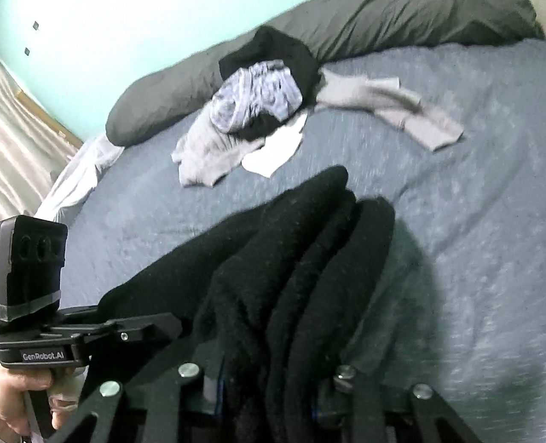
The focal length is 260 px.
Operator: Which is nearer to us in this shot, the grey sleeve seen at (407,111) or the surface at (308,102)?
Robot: That would be the grey sleeve seen at (407,111).
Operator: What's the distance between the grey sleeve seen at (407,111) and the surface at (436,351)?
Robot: It comes to 35.5 cm.
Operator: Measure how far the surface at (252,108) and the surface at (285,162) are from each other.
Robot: Roughly 16.7 cm.
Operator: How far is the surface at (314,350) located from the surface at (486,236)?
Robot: Around 25.3 cm, point to point.
